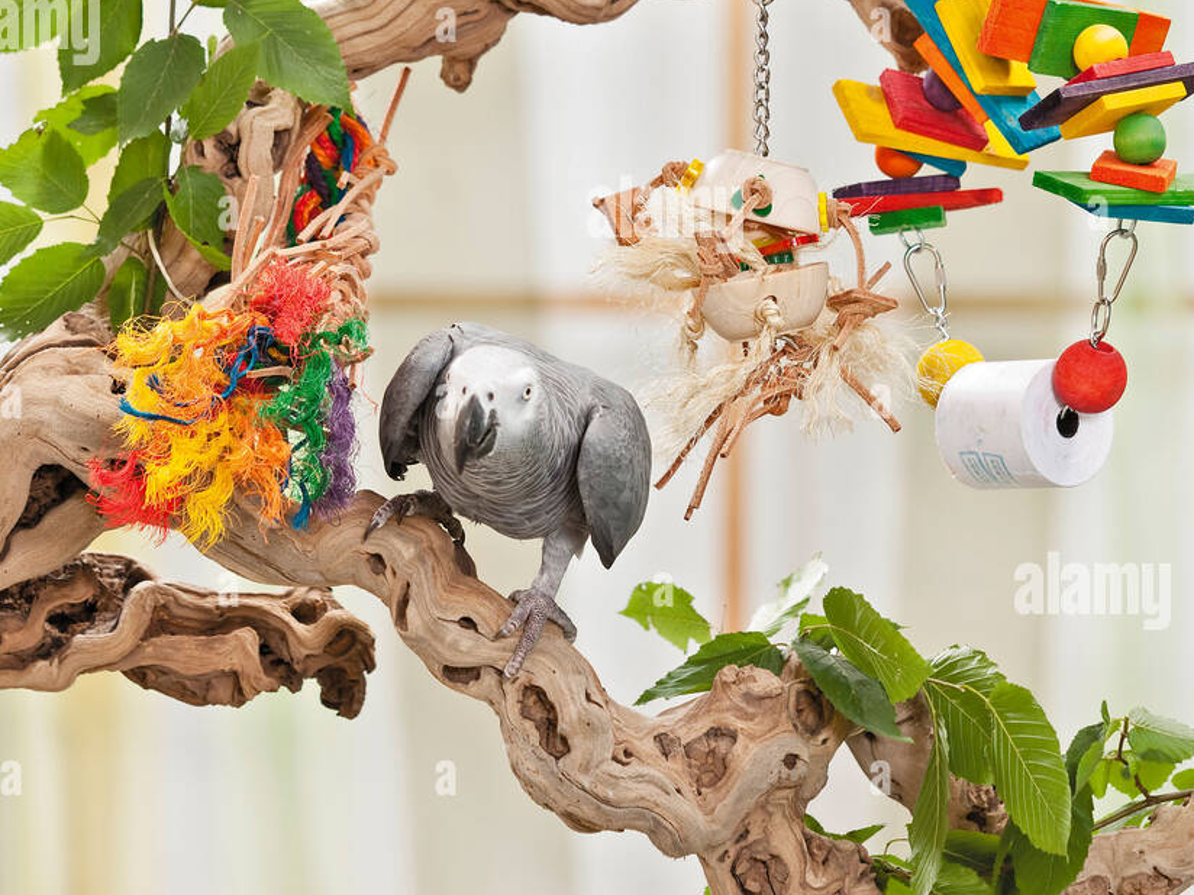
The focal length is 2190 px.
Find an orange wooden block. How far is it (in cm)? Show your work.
Pixel: (1030, 12)
Edges: (986, 18), (1170, 28)
Size in the image = √((1170 - 986)² + (28 - 18)²) = 184 px
Real size ≈ 8.2 cm
Depth = focal length · real size / size in the image = 2190 · 8.2 / 184 = 97.6 cm
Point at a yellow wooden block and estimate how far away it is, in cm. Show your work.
Pixel: (894, 138)
Edges: (836, 102), (1023, 168)
Size in the image = √((1023 - 836)² + (168 - 102)²) = 198 px
Real size ≈ 9.3 cm
Depth = focal length · real size / size in the image = 2190 · 9.3 / 198 = 102.9 cm
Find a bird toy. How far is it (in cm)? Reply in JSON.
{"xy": [752, 288], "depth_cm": 98.6}
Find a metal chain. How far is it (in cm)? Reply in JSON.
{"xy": [764, 45], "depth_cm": 103.0}
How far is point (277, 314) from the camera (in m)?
0.954
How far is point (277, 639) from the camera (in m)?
1.106
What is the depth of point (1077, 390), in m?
0.978
